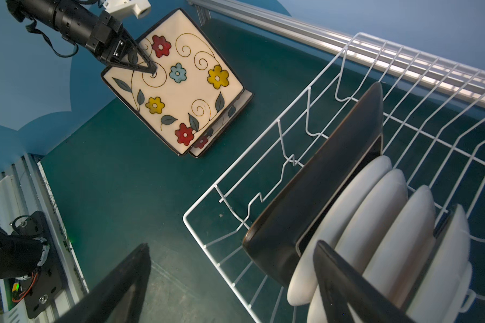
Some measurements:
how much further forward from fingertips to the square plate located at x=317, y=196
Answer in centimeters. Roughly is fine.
Approx. 6 cm.

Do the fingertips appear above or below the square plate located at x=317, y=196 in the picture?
Below.

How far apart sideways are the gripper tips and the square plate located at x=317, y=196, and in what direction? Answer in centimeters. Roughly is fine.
Right by 8 cm.

